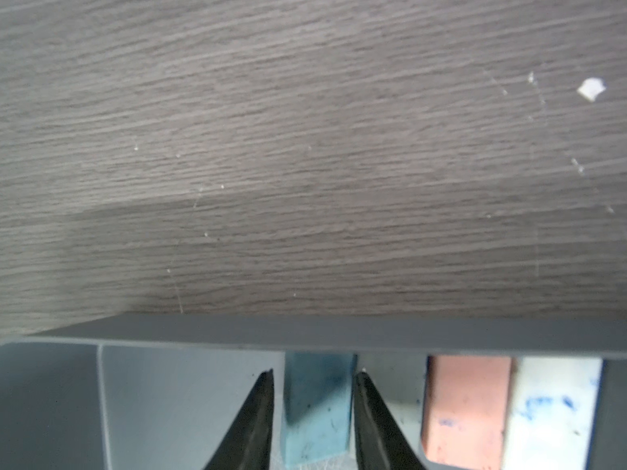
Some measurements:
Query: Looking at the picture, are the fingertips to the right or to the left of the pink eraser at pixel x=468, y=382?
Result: Left
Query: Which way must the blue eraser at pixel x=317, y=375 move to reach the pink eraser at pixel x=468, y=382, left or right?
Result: Right
